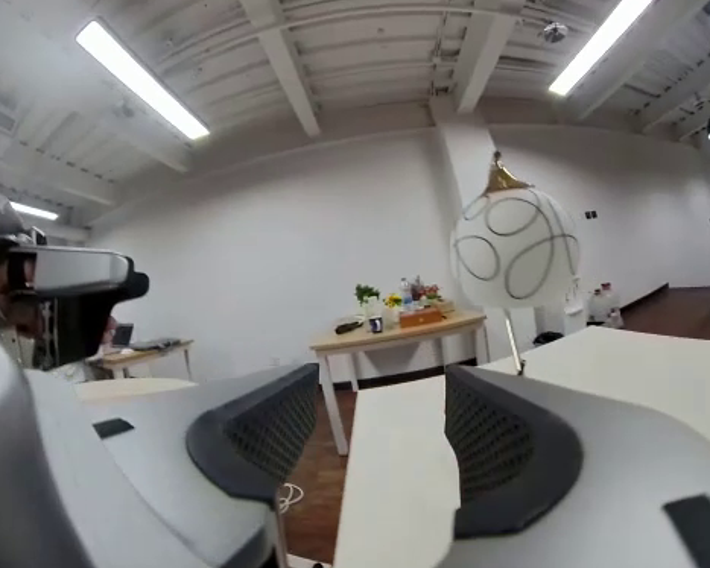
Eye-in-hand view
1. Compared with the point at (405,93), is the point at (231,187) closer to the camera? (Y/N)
N.
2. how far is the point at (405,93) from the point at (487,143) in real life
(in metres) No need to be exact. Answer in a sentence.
Between the point at (487,143) and the point at (405,93), the distance is 1.1 metres.
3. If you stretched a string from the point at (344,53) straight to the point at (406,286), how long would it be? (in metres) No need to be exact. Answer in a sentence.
The distance of the point at (344,53) from the point at (406,286) is about 2.0 metres.
